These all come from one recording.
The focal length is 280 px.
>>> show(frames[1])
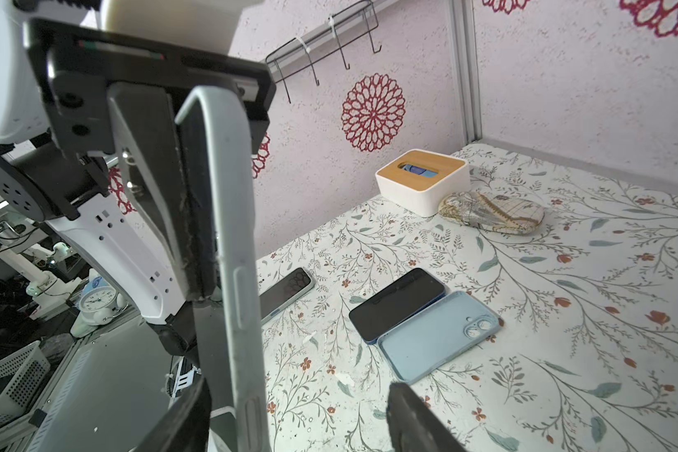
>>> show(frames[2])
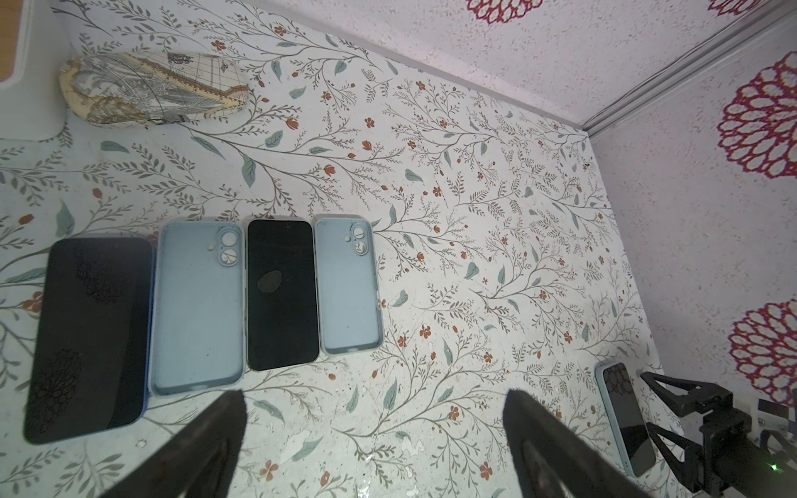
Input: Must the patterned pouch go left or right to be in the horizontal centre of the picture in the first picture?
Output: left
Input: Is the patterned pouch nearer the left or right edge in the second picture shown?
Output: left
